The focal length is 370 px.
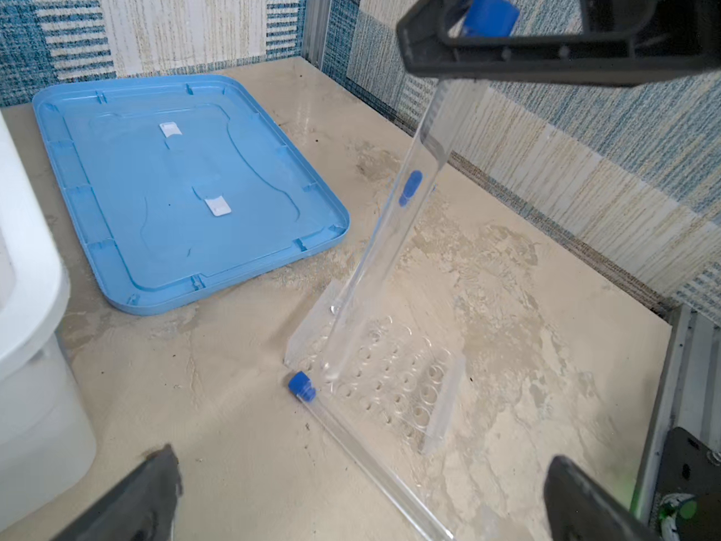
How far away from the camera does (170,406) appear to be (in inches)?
10.74

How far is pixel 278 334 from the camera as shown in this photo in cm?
33.0

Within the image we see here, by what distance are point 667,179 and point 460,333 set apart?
329 mm

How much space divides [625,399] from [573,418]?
0.242 feet

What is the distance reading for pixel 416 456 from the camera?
0.965 feet

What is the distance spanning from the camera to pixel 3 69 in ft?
1.42

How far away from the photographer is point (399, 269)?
414 millimetres

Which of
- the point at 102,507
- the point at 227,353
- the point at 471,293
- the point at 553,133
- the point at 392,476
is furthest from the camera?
the point at 553,133

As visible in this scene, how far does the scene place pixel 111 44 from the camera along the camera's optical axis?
494mm

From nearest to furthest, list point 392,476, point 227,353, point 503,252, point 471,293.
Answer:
point 392,476
point 227,353
point 471,293
point 503,252

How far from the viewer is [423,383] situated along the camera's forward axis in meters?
0.33

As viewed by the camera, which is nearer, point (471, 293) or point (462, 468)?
point (462, 468)

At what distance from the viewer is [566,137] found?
0.51m

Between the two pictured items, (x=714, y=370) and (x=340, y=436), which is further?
(x=714, y=370)

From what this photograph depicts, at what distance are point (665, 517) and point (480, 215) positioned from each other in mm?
343

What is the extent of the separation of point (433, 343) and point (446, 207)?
0.21 m

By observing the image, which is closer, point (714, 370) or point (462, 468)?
point (462, 468)

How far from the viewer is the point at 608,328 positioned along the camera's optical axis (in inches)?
17.22

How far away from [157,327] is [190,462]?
4.20 inches

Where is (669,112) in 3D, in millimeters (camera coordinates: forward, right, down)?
(426, 356, -171)

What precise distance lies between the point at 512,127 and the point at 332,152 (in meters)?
0.27

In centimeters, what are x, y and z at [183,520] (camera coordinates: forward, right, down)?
(23.5, -11.0, 14.5)

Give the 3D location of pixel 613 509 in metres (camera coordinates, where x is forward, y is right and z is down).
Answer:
(0.077, 0.051, 0.045)
